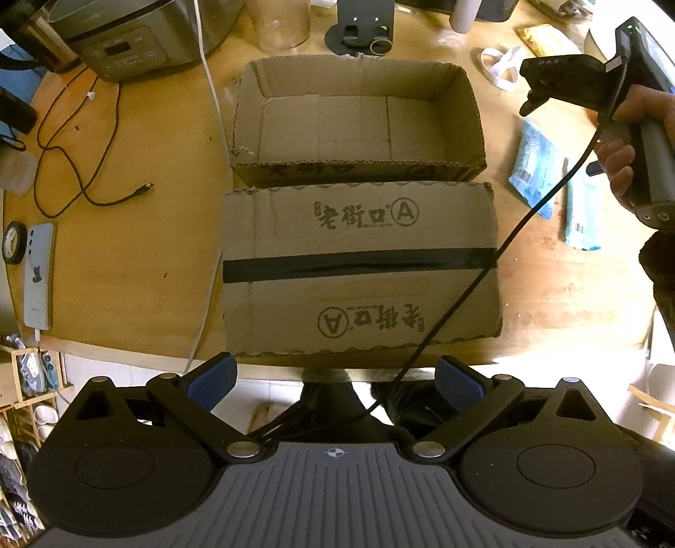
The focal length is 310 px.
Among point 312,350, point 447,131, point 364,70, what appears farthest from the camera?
point 447,131

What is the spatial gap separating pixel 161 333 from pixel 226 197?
0.184 metres

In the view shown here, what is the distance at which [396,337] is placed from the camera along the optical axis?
0.231 m

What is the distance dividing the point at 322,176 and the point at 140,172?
243 mm

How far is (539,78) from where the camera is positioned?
0.599 ft

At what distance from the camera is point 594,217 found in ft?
1.023

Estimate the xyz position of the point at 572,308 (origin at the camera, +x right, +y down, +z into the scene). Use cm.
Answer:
(30.9, 3.3, 32.2)

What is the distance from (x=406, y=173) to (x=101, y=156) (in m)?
0.403

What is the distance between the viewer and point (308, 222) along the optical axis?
233mm

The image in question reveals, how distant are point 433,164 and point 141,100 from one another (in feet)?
1.308

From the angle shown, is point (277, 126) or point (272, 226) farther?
point (277, 126)

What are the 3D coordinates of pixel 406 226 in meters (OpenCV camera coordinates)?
(0.055, -0.044, 0.234)

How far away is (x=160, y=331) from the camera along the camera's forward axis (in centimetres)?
31.3

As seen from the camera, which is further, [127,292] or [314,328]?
[127,292]

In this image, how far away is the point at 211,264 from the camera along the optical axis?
317 millimetres

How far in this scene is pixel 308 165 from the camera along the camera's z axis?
0.826 ft

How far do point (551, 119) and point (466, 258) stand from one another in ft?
1.067

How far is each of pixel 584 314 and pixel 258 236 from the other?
412 millimetres

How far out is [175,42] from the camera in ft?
0.806

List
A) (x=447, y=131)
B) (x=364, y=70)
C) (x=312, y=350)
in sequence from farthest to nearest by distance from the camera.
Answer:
(x=447, y=131) → (x=364, y=70) → (x=312, y=350)

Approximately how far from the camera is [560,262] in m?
0.324

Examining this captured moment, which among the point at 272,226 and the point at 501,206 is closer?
the point at 272,226

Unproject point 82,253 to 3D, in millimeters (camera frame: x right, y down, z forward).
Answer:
(-334, -40, 315)
